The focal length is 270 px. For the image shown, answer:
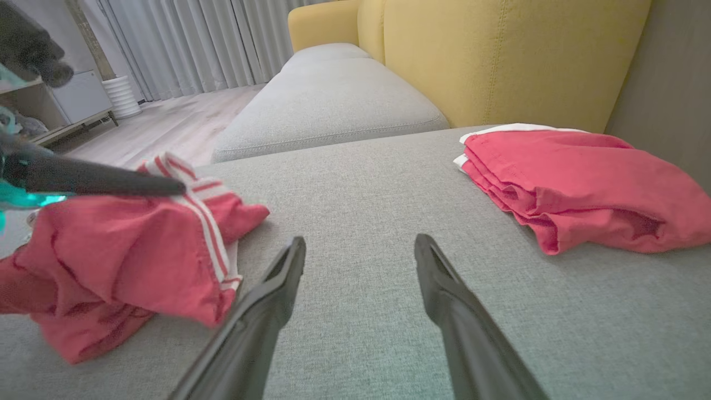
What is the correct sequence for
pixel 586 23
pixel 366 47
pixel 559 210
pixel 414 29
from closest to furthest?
pixel 559 210
pixel 586 23
pixel 414 29
pixel 366 47

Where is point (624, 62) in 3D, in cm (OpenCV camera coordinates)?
(50.1, -29.9, 48.3)

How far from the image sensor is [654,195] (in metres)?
0.19

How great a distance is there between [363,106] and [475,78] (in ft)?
0.80

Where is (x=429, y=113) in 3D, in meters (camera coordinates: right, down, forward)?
(0.167, -0.246, 0.619)

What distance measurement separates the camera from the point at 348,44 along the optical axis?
211.5 cm

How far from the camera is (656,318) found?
0.16 m

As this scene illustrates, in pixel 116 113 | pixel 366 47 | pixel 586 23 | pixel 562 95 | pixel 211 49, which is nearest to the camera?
pixel 586 23

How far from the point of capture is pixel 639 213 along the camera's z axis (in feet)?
0.61

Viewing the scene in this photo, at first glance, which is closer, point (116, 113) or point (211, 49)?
point (116, 113)

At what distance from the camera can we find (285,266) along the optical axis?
0.285 ft

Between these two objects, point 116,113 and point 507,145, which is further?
point 116,113

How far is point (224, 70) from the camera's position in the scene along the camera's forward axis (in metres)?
3.12

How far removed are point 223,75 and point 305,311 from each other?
3.77 meters

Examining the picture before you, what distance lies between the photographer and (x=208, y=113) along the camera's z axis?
2326 mm

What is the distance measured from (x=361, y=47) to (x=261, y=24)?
158.7 centimetres

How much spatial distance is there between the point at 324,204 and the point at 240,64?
3599 millimetres

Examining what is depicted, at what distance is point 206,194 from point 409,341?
0.18m

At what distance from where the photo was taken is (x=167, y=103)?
298.6cm

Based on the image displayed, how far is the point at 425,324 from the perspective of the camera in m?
0.17

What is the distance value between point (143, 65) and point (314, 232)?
4.06 metres

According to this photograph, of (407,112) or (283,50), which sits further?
(283,50)

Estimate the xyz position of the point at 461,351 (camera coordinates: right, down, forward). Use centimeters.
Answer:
(2.6, 3.2, 6.6)
